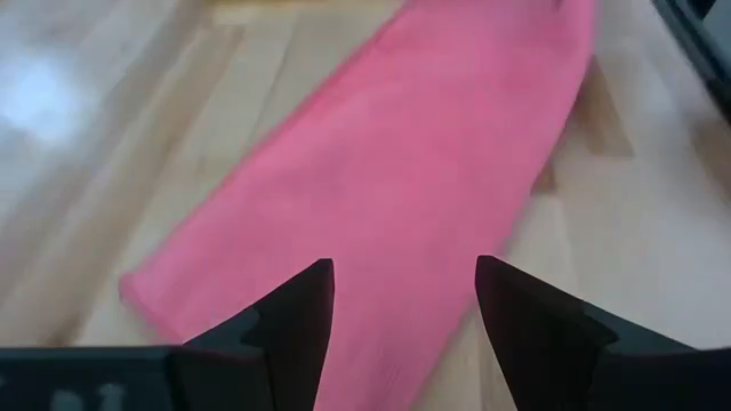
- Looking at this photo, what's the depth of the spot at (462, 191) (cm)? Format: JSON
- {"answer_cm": 19.3}
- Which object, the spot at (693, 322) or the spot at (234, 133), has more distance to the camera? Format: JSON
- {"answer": "spot at (234, 133)"}
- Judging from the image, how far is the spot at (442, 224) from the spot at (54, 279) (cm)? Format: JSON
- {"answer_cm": 19.8}
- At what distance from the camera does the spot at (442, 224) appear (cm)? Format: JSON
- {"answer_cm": 18.3}
